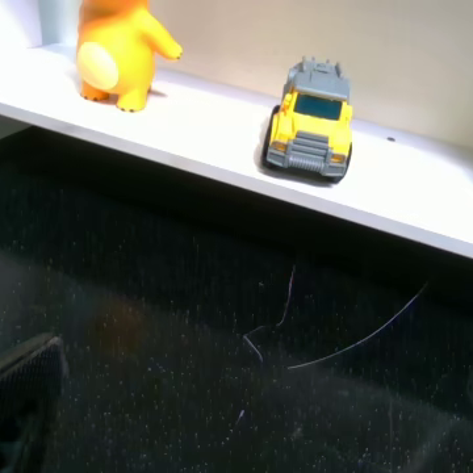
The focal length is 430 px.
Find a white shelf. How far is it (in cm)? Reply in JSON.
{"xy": [450, 197], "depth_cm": 33.5}
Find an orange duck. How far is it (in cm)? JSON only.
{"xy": [122, 47], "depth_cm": 34.3}
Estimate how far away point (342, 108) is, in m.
0.29
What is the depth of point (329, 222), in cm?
45.0
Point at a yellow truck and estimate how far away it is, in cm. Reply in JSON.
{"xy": [312, 118], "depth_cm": 29.2}
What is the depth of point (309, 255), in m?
0.40
